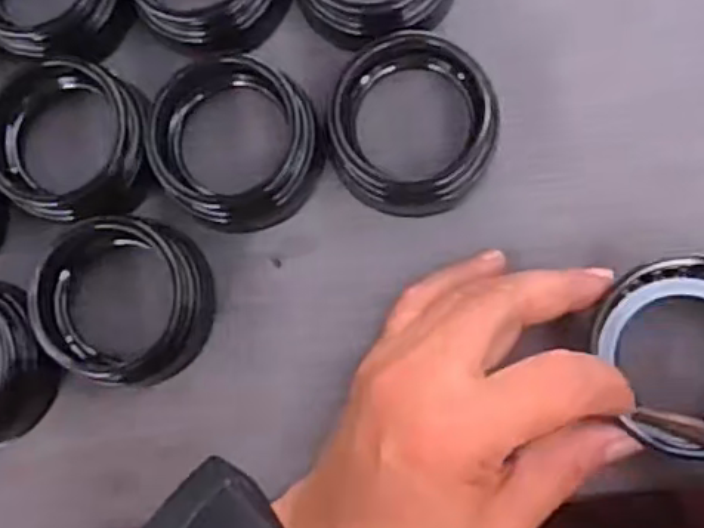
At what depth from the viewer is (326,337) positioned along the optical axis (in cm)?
33.4

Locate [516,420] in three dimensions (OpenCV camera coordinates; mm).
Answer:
(50, 47, 254)

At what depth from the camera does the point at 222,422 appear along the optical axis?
0.33 metres

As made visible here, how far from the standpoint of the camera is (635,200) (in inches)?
13.08

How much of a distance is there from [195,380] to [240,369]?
0.02m

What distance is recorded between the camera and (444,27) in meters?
0.34

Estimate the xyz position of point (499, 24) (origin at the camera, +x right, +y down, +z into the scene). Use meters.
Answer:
(0.060, -0.098, 0.342)

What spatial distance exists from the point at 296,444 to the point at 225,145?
0.12m

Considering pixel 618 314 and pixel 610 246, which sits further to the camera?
pixel 610 246

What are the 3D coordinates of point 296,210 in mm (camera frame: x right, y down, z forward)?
(-22, -21, 338)

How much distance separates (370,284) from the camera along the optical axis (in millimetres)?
334

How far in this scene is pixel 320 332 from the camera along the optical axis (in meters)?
0.33

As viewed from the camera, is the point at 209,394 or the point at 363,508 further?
the point at 209,394

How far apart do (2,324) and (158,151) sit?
0.09 metres

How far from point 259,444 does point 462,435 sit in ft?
0.33

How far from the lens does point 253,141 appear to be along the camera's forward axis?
0.35 meters

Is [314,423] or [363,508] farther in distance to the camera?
[314,423]

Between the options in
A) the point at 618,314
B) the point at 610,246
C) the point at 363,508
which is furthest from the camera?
the point at 610,246

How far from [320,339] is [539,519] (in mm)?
107

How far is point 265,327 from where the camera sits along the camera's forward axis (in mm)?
336

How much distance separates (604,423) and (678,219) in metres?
0.09

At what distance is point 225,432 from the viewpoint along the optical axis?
331mm

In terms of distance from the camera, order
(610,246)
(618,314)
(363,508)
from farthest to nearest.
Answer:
(610,246), (618,314), (363,508)
